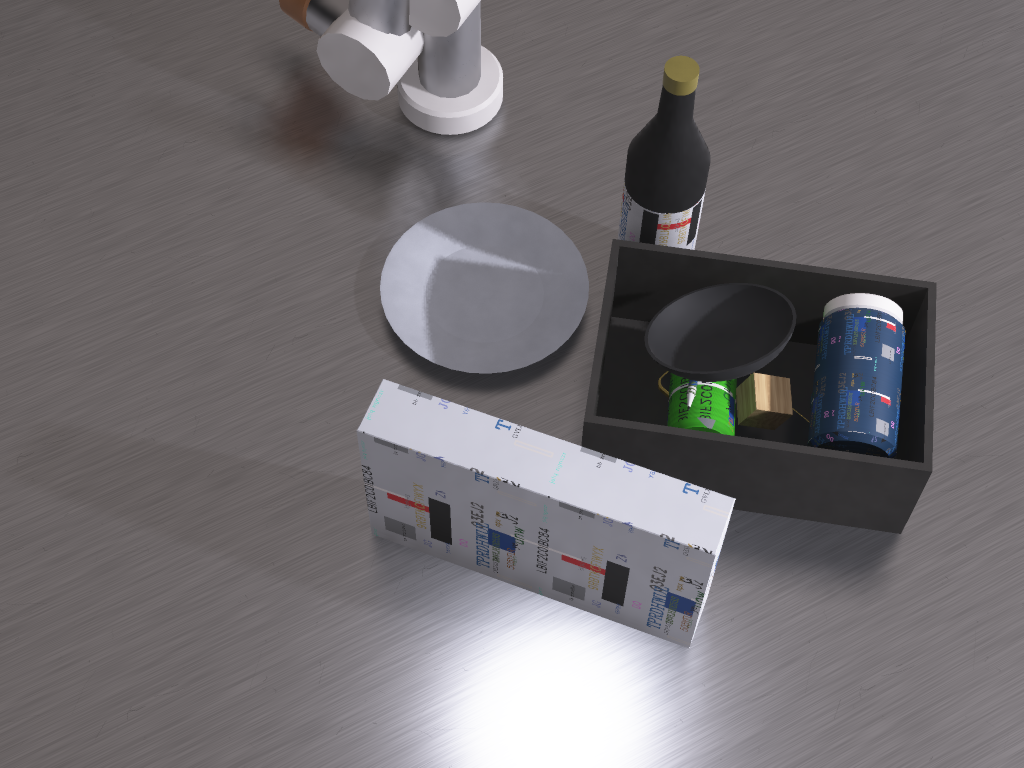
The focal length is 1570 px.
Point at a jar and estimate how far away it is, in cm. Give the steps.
Location: (858, 376)
Edge pixels: (851, 452), (866, 294)
Size in pixels = √((866 − 851)² + (452 − 294)²) = 159 px
Actual size ≈ 14.8 cm
Distance from the camera = focal length × actual size / size in pixels = 1570 × 14.8 / 159 = 146.1 cm
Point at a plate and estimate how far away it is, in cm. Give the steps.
Location: (484, 287)
Edge pixels: (380, 288), (588, 288)
Size in pixels = 588 − 380 = 208 px
Actual size ≈ 20.7 cm
Distance from the camera = focal length × actual size / size in pixels = 1570 × 20.7 / 208 = 156.2 cm
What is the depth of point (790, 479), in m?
1.388
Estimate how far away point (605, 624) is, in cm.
139.1
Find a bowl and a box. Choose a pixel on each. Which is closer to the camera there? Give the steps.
Bowl: at (721, 331), depth ≈ 144.8 cm
Box: at (541, 512), depth ≈ 126.9 cm
Depths: 126.9 < 144.8
Closer: box
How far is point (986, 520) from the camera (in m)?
1.449
